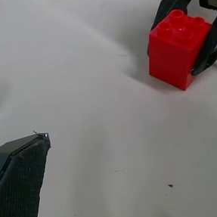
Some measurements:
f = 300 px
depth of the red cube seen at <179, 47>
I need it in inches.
7.5 inches.

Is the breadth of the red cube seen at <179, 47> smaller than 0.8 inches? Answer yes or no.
No.

